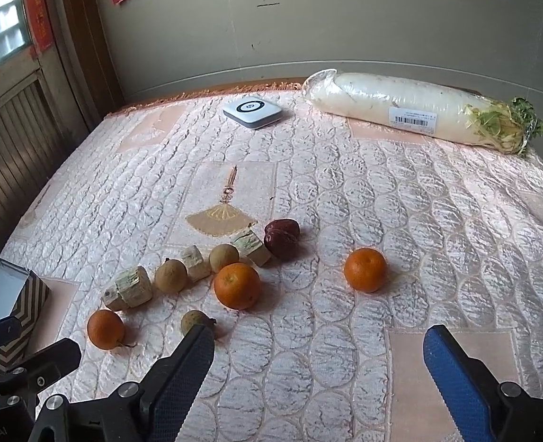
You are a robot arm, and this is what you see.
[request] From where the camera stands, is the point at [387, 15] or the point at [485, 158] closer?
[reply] point at [485, 158]
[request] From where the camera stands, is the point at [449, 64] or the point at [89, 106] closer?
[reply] point at [449, 64]
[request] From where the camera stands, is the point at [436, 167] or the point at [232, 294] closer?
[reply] point at [232, 294]
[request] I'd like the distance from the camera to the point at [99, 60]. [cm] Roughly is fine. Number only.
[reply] 63
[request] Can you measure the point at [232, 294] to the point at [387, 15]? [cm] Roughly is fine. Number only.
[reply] 68
